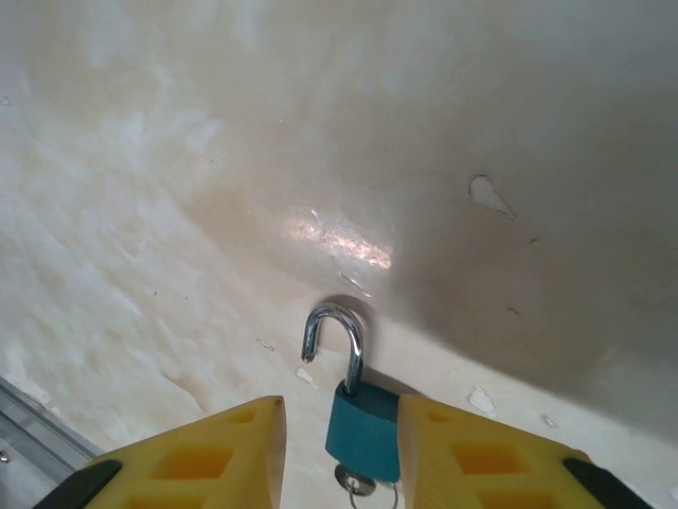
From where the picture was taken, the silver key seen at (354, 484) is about 5.4 inches away.
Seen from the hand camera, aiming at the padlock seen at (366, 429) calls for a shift down.
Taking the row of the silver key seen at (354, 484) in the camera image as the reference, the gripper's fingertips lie above it.
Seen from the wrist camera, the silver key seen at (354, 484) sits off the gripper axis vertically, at 2.2 inches down.
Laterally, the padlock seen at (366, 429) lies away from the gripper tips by 0.3 inches right.
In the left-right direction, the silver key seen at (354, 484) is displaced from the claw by 0.2 inches right.
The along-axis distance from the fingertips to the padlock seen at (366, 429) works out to 0.6 inches.
